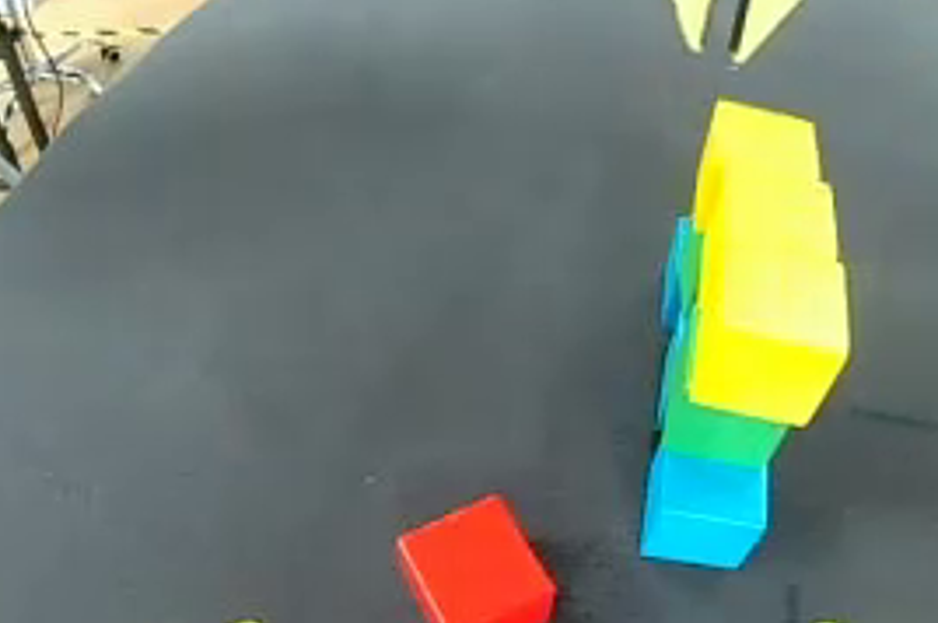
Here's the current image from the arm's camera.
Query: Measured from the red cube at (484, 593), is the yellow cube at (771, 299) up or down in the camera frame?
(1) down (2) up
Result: (2)
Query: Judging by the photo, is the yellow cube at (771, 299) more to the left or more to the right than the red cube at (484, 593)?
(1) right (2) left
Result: (1)
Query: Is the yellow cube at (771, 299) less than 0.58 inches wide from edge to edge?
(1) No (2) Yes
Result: (1)
